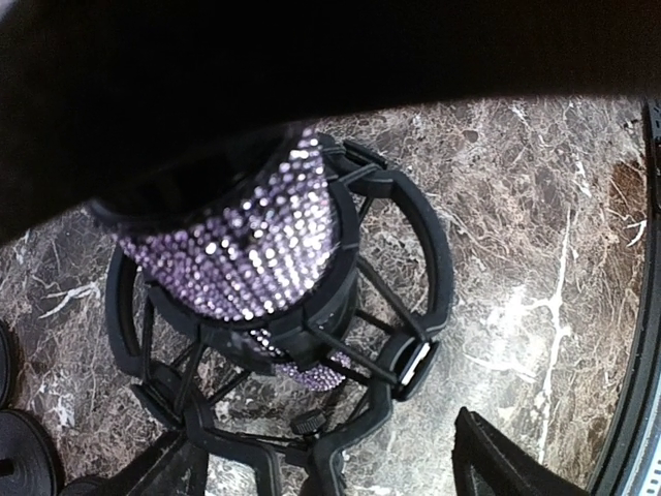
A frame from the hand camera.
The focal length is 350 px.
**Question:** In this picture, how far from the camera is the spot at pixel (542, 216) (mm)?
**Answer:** 288 millimeters.

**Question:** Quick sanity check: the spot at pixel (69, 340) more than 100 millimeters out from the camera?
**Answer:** Yes.

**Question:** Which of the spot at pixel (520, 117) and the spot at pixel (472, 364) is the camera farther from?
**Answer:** The spot at pixel (520, 117).

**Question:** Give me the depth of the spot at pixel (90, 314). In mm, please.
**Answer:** 265 millimeters.

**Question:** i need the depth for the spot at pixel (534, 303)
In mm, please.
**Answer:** 264 millimeters.

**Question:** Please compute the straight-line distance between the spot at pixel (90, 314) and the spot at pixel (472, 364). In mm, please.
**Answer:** 326 millimeters.

